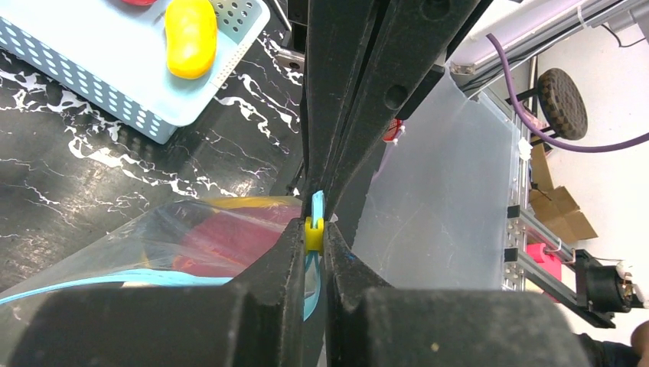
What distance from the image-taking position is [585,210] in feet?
6.80

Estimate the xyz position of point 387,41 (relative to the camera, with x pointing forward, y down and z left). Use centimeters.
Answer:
(10.7, -4.7, -2.2)

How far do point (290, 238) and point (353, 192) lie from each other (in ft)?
1.35

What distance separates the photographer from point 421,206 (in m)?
0.60

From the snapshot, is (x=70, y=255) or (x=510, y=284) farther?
(x=510, y=284)

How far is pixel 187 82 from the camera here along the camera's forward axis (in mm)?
411

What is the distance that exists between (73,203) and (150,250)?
3.36 inches

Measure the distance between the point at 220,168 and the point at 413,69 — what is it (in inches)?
13.43

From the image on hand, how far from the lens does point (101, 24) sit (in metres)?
0.38

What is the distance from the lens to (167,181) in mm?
377

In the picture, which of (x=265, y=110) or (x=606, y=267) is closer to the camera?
(x=265, y=110)

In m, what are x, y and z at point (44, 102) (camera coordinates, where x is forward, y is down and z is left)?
(0.330, -0.085, 0.277)

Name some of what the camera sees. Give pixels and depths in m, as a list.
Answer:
- yellow banana (190, 34): 0.384 m

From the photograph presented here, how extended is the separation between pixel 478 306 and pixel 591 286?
967 mm

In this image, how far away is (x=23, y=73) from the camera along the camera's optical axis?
0.33m

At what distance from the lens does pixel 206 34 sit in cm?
39.5

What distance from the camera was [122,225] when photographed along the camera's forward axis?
34.2 cm
